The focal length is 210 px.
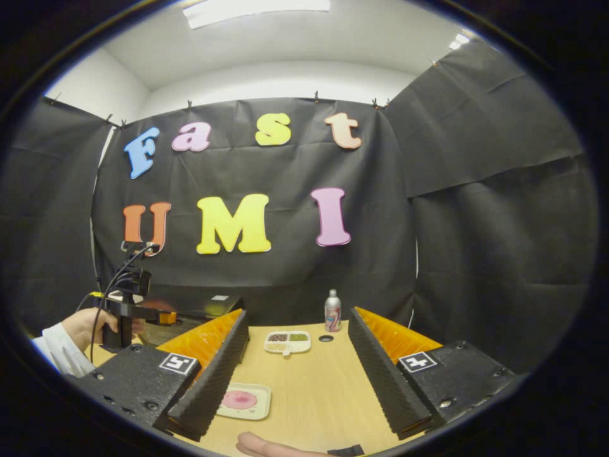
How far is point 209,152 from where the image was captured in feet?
2.923

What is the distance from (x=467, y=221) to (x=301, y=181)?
2.447 ft

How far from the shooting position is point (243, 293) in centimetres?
84.0

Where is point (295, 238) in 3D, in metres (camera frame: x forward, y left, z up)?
(0.889, 0.040, -0.052)

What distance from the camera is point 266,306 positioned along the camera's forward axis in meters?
0.843

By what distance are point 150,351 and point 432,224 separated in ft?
3.185

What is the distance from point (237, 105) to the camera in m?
0.935

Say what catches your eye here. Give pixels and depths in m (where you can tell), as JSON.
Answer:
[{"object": "small pale tray", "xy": [244, 401]}, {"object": "bottle", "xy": [333, 311], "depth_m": 0.686}, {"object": "oven", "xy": [198, 306], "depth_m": 0.507}, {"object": "white divided dish", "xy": [287, 341], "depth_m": 0.603}]

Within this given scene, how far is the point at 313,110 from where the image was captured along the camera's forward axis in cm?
98.5

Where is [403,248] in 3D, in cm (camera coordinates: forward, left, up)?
(89.8, -47.7, -10.6)

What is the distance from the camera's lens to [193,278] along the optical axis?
2.685 ft

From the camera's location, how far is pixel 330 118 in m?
0.976

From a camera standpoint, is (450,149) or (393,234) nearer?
(450,149)

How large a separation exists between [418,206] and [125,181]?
1.516 metres

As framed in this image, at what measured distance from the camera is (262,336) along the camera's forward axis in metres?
0.674

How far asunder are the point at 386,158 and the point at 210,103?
108.4 cm

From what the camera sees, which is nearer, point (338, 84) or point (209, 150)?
point (209, 150)
